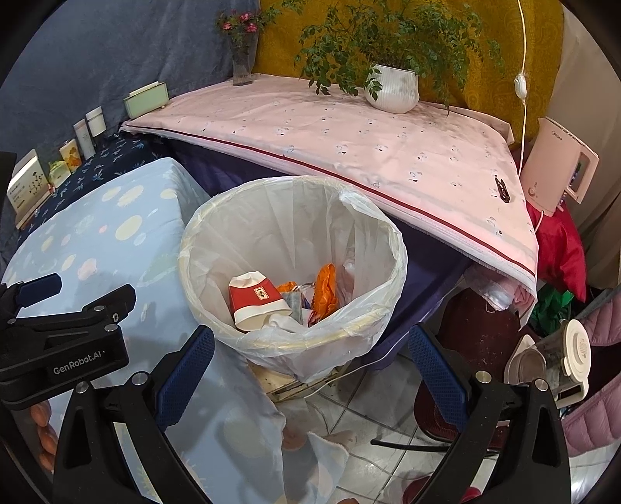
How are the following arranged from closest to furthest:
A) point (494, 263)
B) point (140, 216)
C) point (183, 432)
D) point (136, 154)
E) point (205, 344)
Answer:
point (205, 344), point (183, 432), point (494, 263), point (140, 216), point (136, 154)

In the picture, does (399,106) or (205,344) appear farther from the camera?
(399,106)

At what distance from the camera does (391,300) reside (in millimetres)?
203

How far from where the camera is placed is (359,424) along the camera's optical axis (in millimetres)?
730

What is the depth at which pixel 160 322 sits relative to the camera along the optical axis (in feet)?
0.666

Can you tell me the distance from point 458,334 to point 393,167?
0.420 meters

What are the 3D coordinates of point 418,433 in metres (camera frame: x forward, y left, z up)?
(0.684, -0.413, -0.666)

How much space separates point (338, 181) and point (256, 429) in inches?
12.33

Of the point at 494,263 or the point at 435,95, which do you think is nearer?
the point at 494,263

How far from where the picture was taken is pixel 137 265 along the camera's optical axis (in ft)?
0.807

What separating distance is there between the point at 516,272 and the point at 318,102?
0.623 meters

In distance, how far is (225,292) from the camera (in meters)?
0.338

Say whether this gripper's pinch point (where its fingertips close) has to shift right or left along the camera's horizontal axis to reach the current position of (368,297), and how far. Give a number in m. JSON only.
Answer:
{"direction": "right", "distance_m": 0.047}

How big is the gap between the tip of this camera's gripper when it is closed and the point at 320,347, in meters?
0.068

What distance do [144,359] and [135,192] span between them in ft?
1.103

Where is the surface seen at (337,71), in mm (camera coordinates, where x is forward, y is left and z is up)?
(503, -68, 515)

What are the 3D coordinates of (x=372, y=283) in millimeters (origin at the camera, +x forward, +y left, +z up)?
(303, -78, -29)

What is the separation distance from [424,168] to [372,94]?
1.164 ft

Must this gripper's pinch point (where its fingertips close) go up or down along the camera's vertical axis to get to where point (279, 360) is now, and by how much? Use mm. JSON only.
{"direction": "down", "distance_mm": 48}

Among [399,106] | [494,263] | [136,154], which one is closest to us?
[494,263]

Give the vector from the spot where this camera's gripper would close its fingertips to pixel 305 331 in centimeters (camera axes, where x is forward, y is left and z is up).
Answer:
(6.6, 0.6, -2.2)

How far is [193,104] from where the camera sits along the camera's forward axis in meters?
0.673

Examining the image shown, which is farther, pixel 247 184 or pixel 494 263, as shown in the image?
pixel 247 184

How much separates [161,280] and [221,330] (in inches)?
4.47

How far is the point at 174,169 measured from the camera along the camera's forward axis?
0.410 m

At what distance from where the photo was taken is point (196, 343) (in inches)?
3.51

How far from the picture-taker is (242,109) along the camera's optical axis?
544 millimetres
